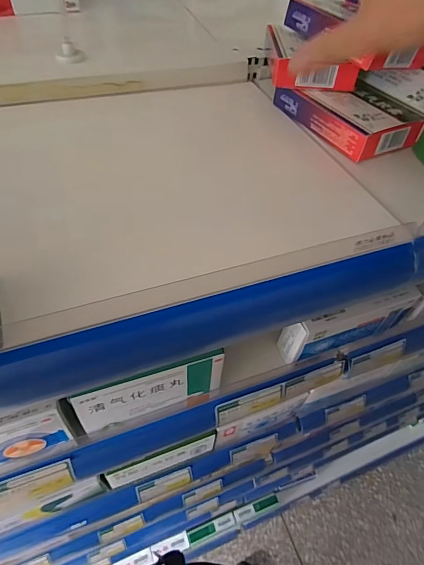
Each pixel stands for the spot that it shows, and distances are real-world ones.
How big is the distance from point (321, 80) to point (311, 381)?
0.973ft

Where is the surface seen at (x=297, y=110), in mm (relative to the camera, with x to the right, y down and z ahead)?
(84, -168, 356)

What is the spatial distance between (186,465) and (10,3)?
65.8cm

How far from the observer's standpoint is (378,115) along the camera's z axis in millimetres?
317

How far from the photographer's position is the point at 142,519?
0.652 meters

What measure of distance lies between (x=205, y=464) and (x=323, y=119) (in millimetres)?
453

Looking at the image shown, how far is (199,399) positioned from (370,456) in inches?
50.13

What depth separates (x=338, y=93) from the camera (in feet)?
1.131

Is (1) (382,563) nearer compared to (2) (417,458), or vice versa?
(1) (382,563)

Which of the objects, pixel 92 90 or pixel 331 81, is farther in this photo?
pixel 92 90

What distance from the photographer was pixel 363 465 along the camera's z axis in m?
1.350

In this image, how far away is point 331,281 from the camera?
0.249m

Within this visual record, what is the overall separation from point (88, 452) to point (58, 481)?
0.032 meters

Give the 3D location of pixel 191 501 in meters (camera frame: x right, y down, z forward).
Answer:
(-0.034, 0.374, 0.672)

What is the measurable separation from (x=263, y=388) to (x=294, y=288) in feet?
0.536

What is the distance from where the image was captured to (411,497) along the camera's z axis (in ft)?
4.535

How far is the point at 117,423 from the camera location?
0.327 metres

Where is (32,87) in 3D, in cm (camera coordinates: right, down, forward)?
(-17.5, -19.1, 35.7)

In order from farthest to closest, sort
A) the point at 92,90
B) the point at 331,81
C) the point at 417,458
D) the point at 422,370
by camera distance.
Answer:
the point at 417,458 → the point at 422,370 → the point at 92,90 → the point at 331,81

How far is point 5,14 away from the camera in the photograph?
1.594 ft

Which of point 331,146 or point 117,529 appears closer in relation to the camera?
point 331,146

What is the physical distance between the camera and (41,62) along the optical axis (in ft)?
1.767

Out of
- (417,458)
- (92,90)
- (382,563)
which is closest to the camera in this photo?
(92,90)
